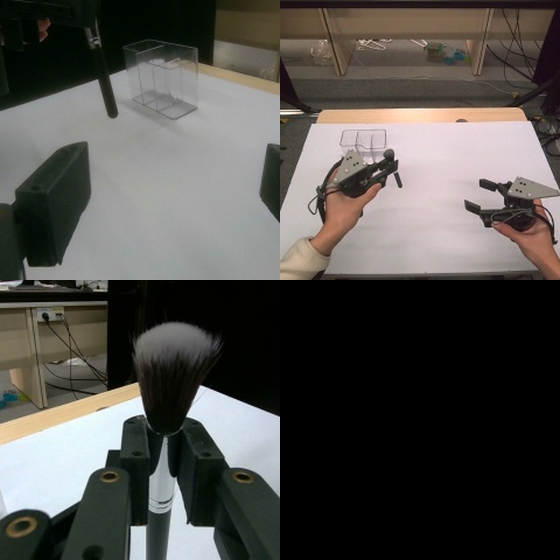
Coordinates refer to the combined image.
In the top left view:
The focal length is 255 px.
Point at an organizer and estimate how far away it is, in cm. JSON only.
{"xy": [160, 77], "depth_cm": 39.4}
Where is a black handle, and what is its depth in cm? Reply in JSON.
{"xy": [103, 79], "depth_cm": 25.8}
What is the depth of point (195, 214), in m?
0.260
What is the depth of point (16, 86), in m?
0.966
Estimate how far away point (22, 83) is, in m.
0.970
